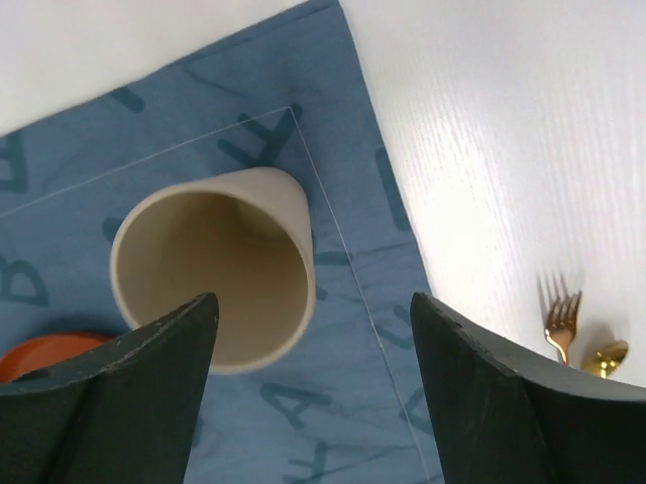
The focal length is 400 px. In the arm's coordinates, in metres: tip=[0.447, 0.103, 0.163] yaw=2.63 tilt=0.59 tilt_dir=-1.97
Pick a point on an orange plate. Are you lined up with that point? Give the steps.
Orange plate: at (43, 352)
Where the gripper would land: (316, 282)
Error right in the picture: about -0.236 m
Error up in the picture: about -0.120 m
Picture right, in the arm's axes = (cos(yaw), sin(yaw)) = (cos(2.63), sin(2.63)) = (-0.872, 0.490)
Picture up, in the arm's axes = (-sin(yaw), cos(yaw)) = (-0.490, -0.872)
Move = error right * picture right + error up * picture up = -0.236 * (-0.872, 0.490) + (-0.120) * (-0.490, -0.872) = (0.265, -0.011) m
New position = tip + move = (0.447, 0.103) + (0.265, -0.011) = (0.712, 0.092) m
Distance to move = sqrt(0.265^2 + (-0.011)^2) = 0.265 m
Lined up (within 0.02 m)? 0.265 >= 0.02, so no
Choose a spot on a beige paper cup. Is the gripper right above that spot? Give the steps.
Beige paper cup: at (229, 236)
Where the gripper would land: (316, 282)
Error right in the picture: about -0.068 m
Error up in the picture: about -0.010 m, after correcting for the viewing angle (in raw pixels, the point is above the landing spot)
Picture right, in the arm's axes = (cos(yaw), sin(yaw)) = (cos(2.63), sin(2.63)) = (-0.872, 0.490)
Picture up, in the arm's axes = (-sin(yaw), cos(yaw)) = (-0.490, -0.872)
Move = error right * picture right + error up * picture up = -0.068 * (-0.872, 0.490) + (-0.010) * (-0.490, -0.872) = (0.064, -0.025) m
New position = tip + move = (0.447, 0.103) + (0.064, -0.025) = (0.511, 0.078) m
Distance to move = sqrt(0.064^2 + (-0.025)^2) = 0.069 m
Lined up (within 0.02 m)? 0.069 >= 0.02, so no
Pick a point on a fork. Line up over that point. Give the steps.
Fork: at (563, 312)
Where the gripper would land: (316, 282)
Error right in the picture: about 0.180 m
Error up in the picture: about -0.070 m
Picture right, in the arm's axes = (cos(yaw), sin(yaw)) = (cos(2.63), sin(2.63)) = (-0.872, 0.490)
Picture up, in the arm's axes = (-sin(yaw), cos(yaw)) = (-0.490, -0.872)
Move = error right * picture right + error up * picture up = 0.180 * (-0.872, 0.490) + (-0.070) * (-0.490, -0.872) = (-0.123, 0.149) m
New position = tip + move = (0.447, 0.103) + (-0.123, 0.149) = (0.324, 0.252) m
Distance to move = sqrt((-0.123)^2 + 0.149^2) = 0.193 m
Lined up already (within 0.02 m)? 0.193 >= 0.02, so no
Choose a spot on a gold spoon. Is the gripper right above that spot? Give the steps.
Gold spoon: at (607, 358)
Where the gripper would land: (316, 282)
Error right in the picture: about 0.215 m
Error up in the picture: about -0.104 m
Picture right, in the arm's axes = (cos(yaw), sin(yaw)) = (cos(2.63), sin(2.63)) = (-0.872, 0.490)
Picture up, in the arm's axes = (-sin(yaw), cos(yaw)) = (-0.490, -0.872)
Move = error right * picture right + error up * picture up = 0.215 * (-0.872, 0.490) + (-0.104) * (-0.490, -0.872) = (-0.137, 0.196) m
New position = tip + move = (0.447, 0.103) + (-0.137, 0.196) = (0.310, 0.299) m
Distance to move = sqrt((-0.137)^2 + 0.196^2) = 0.239 m
Lined up (within 0.02 m)? 0.239 >= 0.02, so no
